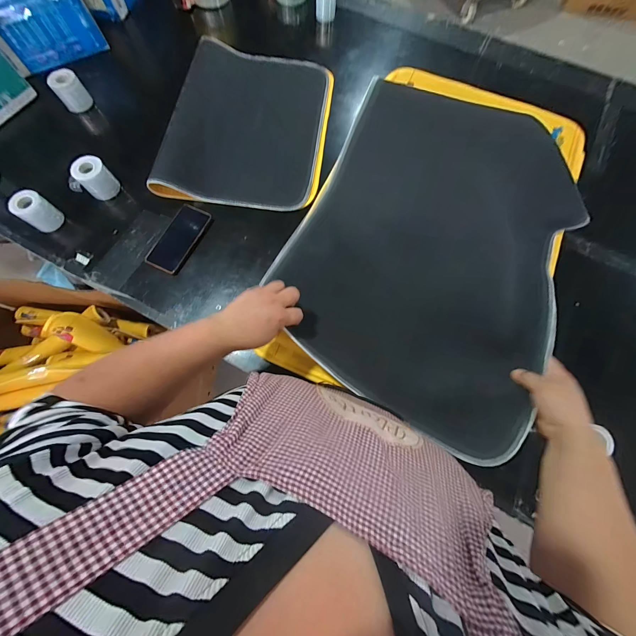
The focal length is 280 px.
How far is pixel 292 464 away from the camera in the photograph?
0.217 meters

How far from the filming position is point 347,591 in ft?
0.531

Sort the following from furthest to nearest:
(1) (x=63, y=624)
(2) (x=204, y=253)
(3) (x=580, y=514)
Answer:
(2) (x=204, y=253) → (3) (x=580, y=514) → (1) (x=63, y=624)

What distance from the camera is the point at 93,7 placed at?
0.824 m

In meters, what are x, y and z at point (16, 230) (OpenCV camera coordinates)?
(-0.662, -0.191, 0.612)

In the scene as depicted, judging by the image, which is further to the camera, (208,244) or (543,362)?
(208,244)

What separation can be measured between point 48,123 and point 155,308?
2.209 feet

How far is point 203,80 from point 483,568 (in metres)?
1.048

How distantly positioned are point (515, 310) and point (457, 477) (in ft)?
1.087

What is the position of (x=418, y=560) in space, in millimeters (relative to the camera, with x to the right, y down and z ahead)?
(68, 165, 189)

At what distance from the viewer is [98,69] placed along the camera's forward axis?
91.8 cm

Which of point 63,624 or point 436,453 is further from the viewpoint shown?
point 436,453

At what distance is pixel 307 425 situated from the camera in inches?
10.45

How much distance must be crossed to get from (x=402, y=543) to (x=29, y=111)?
1236 mm

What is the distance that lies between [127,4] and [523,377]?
146.2cm

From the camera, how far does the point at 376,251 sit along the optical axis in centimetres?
56.6

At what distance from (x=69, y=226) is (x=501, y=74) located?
1271mm

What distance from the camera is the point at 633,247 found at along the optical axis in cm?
67.7

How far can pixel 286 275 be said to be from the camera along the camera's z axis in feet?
1.712

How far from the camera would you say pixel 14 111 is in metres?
0.726

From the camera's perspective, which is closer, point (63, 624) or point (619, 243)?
point (63, 624)

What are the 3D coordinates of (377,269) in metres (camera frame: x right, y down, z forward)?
(0.122, -0.098, 0.571)

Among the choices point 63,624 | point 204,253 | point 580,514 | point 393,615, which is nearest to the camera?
point 63,624
